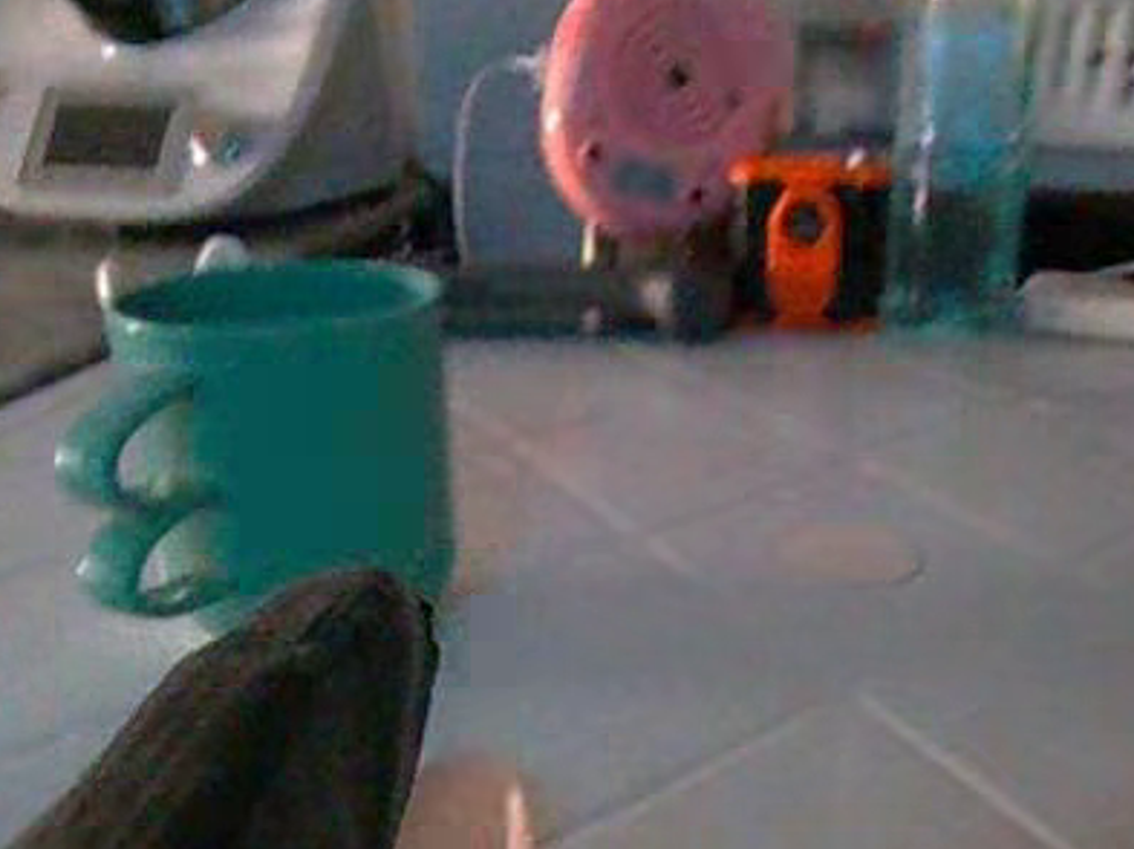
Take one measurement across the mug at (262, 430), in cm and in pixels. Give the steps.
Physical size ≈ 8.6 cm
Endpoints: (63, 440), (449, 421)
Apparent size = √((449 - 63)² + (440 - 421)²) = 386 px
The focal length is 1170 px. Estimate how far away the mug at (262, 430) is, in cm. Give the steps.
Depth = focal length × physical size / apparent size = 1170 × 8.6 / 386 = 26.1 cm
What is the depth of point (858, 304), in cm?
60.5
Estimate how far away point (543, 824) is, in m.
0.244
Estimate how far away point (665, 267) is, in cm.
57.8
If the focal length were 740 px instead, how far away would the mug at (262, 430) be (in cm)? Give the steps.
Depth = focal length × physical size / apparent size = 740 × 8.6 / 386 = 16.5 cm
